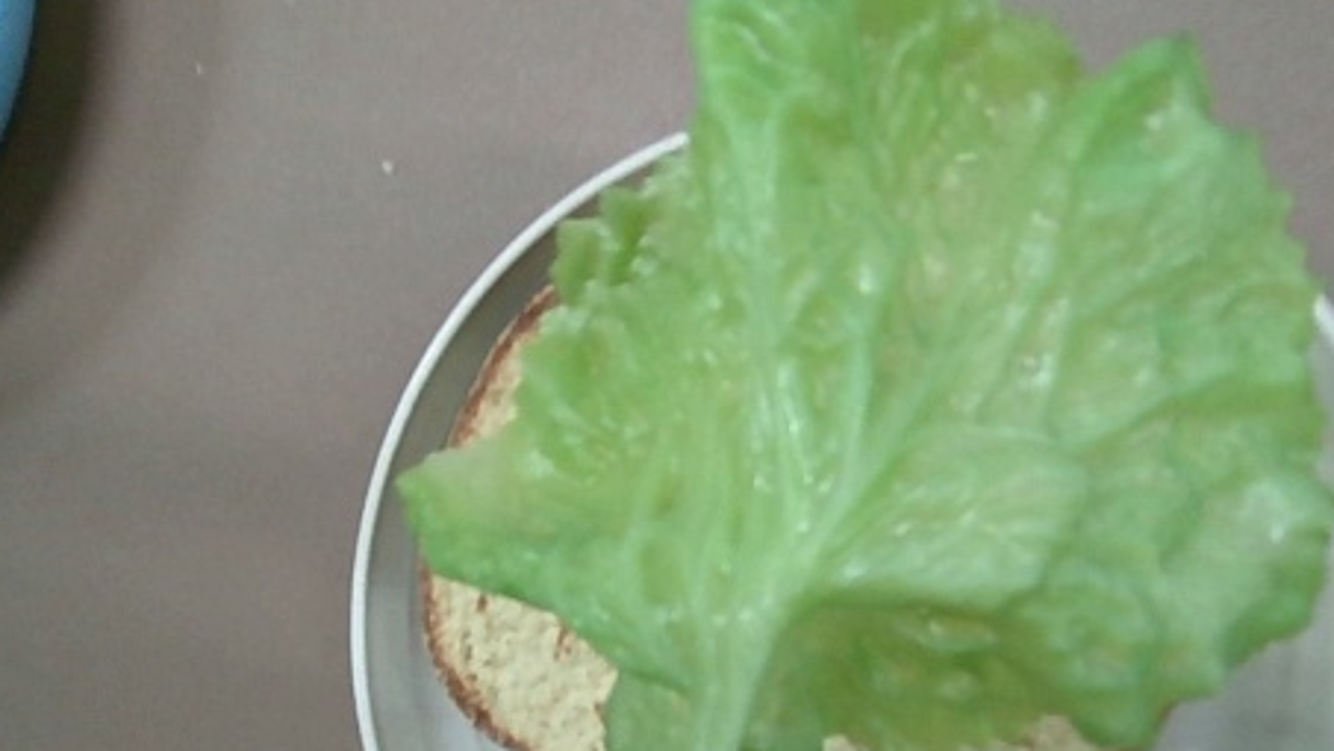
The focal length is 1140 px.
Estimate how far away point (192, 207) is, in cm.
26.5
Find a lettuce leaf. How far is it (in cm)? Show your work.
Pixel: (914, 443)
Endpoints: (519, 597), (1238, 136)
Size in pixels = sqrt((1238 - 519)^2 + (597 - 136)^2) = 854 px
Actual size: about 10.6 cm
Depth = focal length * actual size / size in pixels = 1140 * 10.6 / 854 = 14.1 cm
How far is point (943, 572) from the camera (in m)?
0.134
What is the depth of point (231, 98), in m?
0.263
